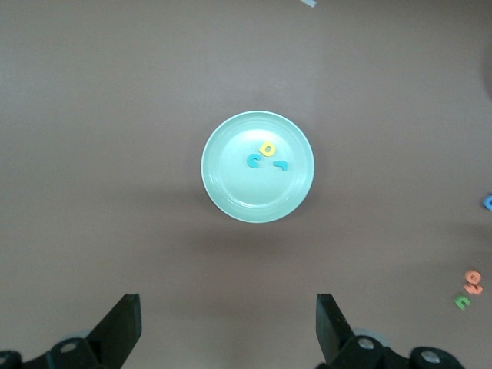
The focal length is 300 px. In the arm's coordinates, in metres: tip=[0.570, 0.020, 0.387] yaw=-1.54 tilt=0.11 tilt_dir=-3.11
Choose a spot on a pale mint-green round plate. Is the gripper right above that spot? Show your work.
Pale mint-green round plate: pixel (257, 186)
Going straight down, the gripper lands at: (242, 179)
Offset right in the picture ≈ 0.026 m
Offset up in the picture ≈ -0.014 m
Picture right, in the arm's axes = (cos(yaw), sin(yaw)) = (cos(-1.54), sin(-1.54)) = (0.031, -1.000)
Picture up, in the arm's axes = (-sin(yaw), cos(yaw)) = (1.000, 0.031)
Move = offset right * picture right + offset up * picture up = 0.026 * (0.031, -1.000) + (-0.014) * (1.000, 0.031) = (-0.013, -0.026) m
Goal = tip + move = (0.570, 0.020) + (-0.013, -0.026) = (0.557, -0.006) m
Distance to move = sqrt((-0.013)^2 + (-0.026)^2) = 0.029 m
Lined up (within 0.02 m)? 0.029 >= 0.02, so no
